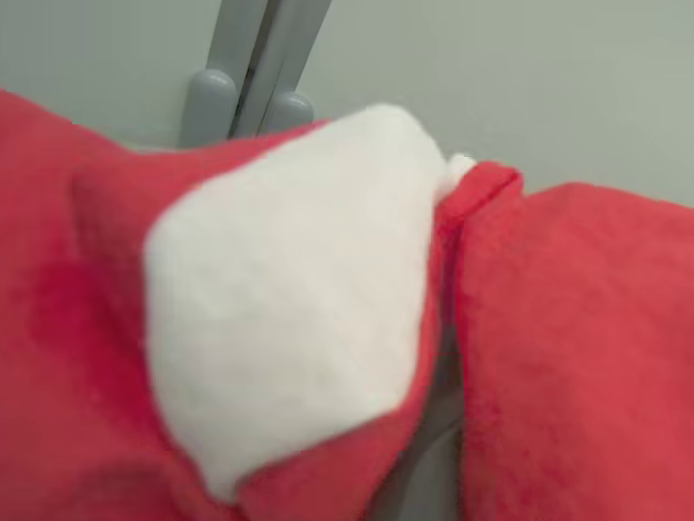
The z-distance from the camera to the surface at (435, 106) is 54.2 centimetres.
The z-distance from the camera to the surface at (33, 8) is 43.6 centimetres.
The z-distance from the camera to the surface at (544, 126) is 57.0 centimetres.
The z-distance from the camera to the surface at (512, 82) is 52.2 centimetres.
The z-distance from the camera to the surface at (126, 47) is 46.7 centimetres.
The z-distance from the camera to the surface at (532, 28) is 47.4 centimetres.
